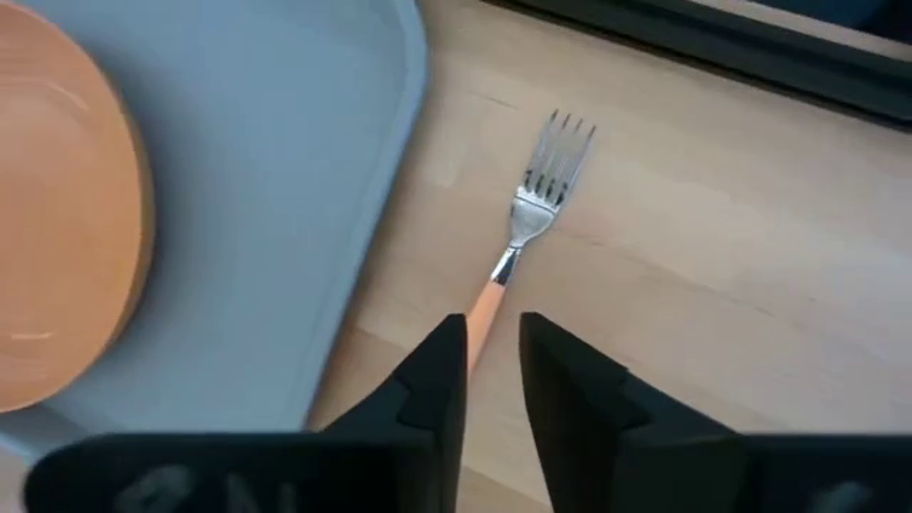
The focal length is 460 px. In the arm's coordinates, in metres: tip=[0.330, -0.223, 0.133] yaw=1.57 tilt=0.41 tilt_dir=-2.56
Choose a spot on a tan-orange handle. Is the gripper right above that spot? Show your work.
Tan-orange handle: at (479, 319)
Going straight down, the gripper lands at: (537, 288)
Error right in the image ≈ -0.031 m
Error up in the image ≈ -0.016 m
Image right, in the arm's axes = (cos(yaw), sin(yaw)) = (cos(1.57), sin(1.57)) = (0.001, 1.000)
Image up, in the arm's axes = (-sin(yaw), cos(yaw)) = (-1.000, 0.001)
Move = error right * image right + error up * image up = -0.031 * (0.001, 1.000) + (-0.016) * (-1.000, 0.001) = (0.016, -0.031) m
Goal = tip + move = (0.330, -0.223) + (0.016, -0.031) = (0.346, -0.254) m
Distance to move = sqrt(0.016^2 + (-0.031)^2) = 0.035 m
Lined up (within 0.02 m)? 0.035 >= 0.02, so no
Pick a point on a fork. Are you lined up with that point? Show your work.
Fork: at (552, 171)
Going straight down, the gripper lands at: (537, 288)
Error right in the image ≈ 0.008 m
Error up in the image ≈ 0.061 m
Image right, in the arm's axes = (cos(yaw), sin(yaw)) = (cos(1.57), sin(1.57)) = (0.001, 1.000)
Image up, in the arm's axes = (-sin(yaw), cos(yaw)) = (-1.000, 0.001)
Move = error right * image right + error up * image up = 0.008 * (0.001, 1.000) + 0.061 * (-1.000, 0.001) = (-0.061, 0.008) m
Goal = tip + move = (0.330, -0.223) + (-0.061, 0.008) = (0.269, -0.215) m
Distance to move = sqrt((-0.061)^2 + 0.008^2) = 0.062 m
Lined up (within 0.02 m)? 0.062 >= 0.02, so no
